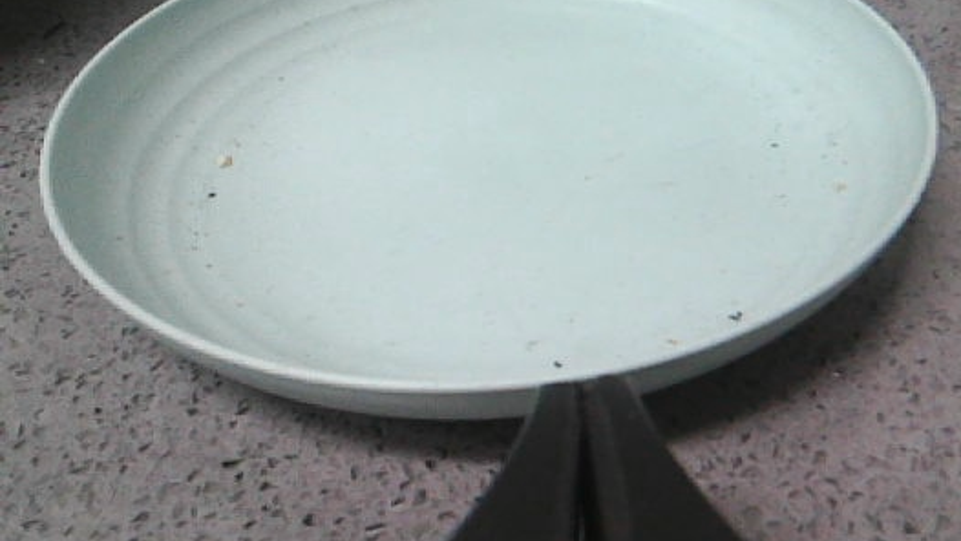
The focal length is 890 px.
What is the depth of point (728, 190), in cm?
21.9
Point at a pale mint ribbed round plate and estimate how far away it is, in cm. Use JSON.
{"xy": [494, 152], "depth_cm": 23.3}
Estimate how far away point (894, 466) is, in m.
0.160
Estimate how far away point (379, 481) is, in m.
0.158
